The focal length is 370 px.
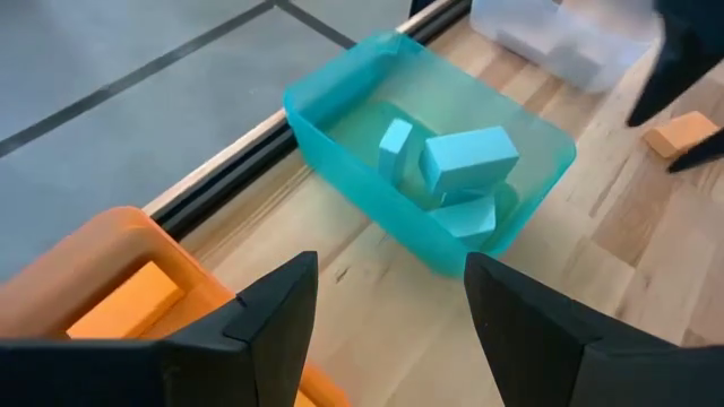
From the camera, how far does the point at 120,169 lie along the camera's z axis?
4.190 ft

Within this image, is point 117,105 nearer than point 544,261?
No

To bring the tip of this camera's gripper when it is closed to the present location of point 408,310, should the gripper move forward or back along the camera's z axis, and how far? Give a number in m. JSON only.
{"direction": "forward", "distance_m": 0.144}

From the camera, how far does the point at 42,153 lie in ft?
4.253

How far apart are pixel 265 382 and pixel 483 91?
27.1 centimetres

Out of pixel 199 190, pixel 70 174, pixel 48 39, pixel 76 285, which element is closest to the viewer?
pixel 76 285

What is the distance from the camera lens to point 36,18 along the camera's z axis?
5.486ft

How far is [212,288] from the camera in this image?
0.765 ft

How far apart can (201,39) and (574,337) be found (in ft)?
6.363

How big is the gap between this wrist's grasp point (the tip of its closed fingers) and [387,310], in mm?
153

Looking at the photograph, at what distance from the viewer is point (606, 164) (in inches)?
13.02

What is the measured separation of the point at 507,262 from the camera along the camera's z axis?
276mm

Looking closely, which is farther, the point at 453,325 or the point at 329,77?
the point at 329,77

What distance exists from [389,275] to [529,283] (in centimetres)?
18.7

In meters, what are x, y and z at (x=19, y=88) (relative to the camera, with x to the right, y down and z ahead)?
(-1.372, -0.471, 1.448)

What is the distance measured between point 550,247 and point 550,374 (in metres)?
0.246

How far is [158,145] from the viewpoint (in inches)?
52.63

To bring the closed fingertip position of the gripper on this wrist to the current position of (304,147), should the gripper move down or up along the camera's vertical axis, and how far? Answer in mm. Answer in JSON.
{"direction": "up", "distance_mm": 65}

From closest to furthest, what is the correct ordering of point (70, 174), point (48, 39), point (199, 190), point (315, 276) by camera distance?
point (315, 276)
point (199, 190)
point (70, 174)
point (48, 39)

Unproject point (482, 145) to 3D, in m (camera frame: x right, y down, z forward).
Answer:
(0.082, -0.043, 0.254)

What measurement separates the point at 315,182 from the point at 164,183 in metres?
1.150

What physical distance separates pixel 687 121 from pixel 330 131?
33.7cm

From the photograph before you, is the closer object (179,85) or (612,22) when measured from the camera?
(612,22)

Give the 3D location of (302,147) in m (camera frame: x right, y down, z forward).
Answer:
(-0.049, -0.047, 0.289)

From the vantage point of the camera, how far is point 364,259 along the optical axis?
27.1cm

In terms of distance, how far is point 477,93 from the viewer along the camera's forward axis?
28.7 centimetres

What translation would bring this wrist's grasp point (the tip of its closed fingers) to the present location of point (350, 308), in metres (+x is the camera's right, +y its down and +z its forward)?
(-0.020, 0.051, 0.143)
